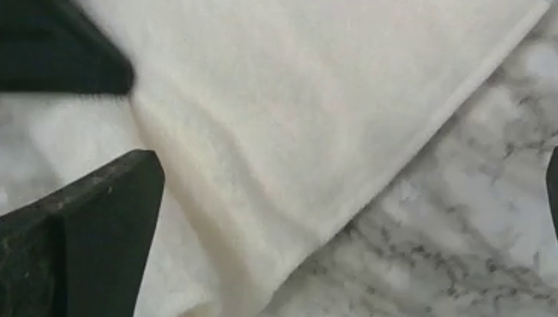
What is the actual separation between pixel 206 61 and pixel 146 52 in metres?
0.028

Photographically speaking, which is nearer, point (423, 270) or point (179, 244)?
point (423, 270)

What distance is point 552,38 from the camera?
0.749 feet

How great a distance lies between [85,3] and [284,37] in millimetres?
94

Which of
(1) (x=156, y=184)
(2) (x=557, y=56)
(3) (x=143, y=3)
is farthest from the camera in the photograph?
(3) (x=143, y=3)

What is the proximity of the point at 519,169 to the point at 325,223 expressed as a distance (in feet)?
0.243

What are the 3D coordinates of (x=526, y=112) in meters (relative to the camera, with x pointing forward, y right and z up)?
(0.230, 0.091, 0.016)

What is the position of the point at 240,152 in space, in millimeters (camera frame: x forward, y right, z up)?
(256, -14, 3)

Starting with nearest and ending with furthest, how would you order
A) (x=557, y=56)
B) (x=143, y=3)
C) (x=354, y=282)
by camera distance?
(x=557, y=56)
(x=354, y=282)
(x=143, y=3)

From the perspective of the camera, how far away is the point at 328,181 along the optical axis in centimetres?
24.9

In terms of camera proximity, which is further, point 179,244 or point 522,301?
point 179,244

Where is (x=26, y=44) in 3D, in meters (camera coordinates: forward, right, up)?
(0.261, -0.094, 0.044)

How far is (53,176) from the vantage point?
294mm

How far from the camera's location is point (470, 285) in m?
0.234

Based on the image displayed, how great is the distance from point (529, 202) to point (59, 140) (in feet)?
0.613

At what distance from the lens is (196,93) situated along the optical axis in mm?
262

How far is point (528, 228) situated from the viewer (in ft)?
0.747

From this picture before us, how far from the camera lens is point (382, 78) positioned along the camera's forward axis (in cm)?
23.7

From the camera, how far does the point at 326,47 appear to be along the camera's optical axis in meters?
0.242

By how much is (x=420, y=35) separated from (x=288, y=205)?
0.080 meters

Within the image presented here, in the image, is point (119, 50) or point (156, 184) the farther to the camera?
point (119, 50)

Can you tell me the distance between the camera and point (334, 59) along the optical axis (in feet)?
0.791

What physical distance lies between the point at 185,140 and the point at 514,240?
12.9 centimetres
